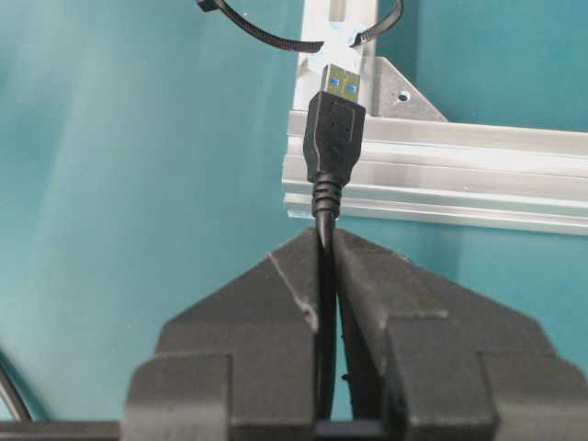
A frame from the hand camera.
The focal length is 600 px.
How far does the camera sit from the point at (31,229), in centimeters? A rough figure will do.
24 cm.
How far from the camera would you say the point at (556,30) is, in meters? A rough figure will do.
0.27 m.
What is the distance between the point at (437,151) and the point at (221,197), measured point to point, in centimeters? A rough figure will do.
9 cm.
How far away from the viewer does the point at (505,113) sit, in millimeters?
256 mm.
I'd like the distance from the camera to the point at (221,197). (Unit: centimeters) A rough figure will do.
25 cm.
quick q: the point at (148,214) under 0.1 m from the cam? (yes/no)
No.
